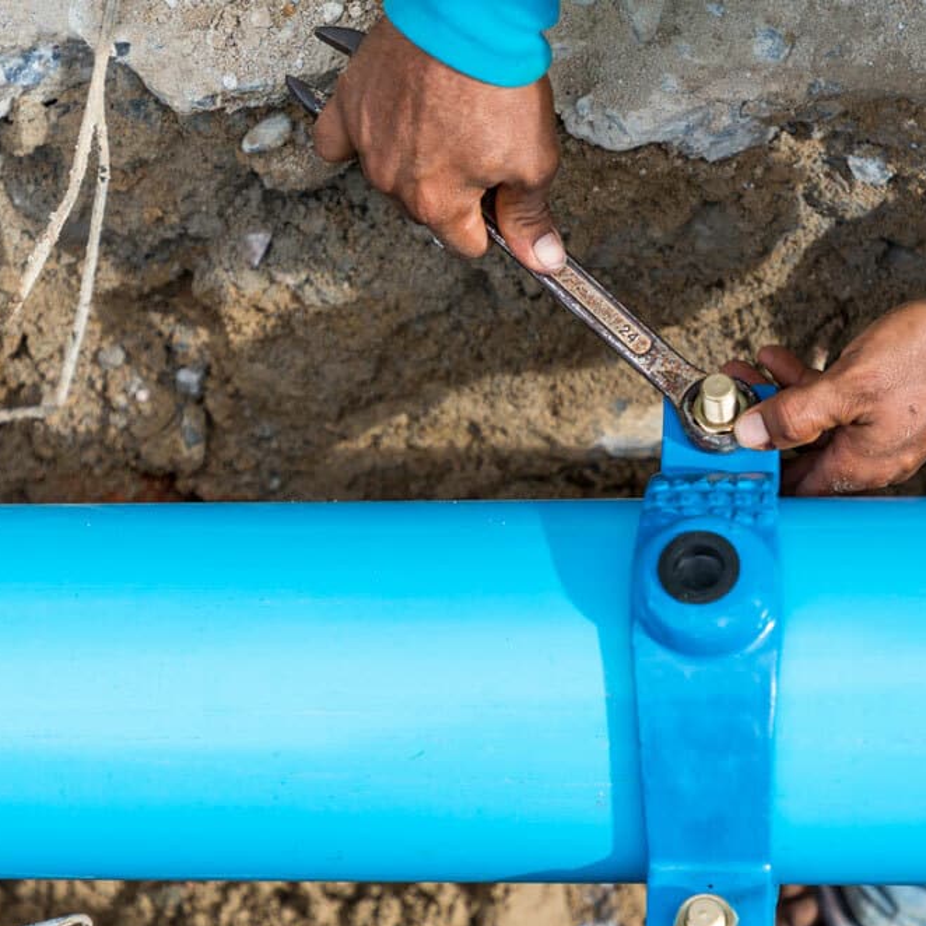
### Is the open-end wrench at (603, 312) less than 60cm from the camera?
no

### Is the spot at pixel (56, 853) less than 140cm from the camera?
yes

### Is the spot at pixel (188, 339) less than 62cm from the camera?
no

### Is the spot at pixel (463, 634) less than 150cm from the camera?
yes

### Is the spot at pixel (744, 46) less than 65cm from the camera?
no

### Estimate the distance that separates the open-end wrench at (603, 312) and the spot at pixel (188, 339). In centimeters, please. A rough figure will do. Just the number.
38

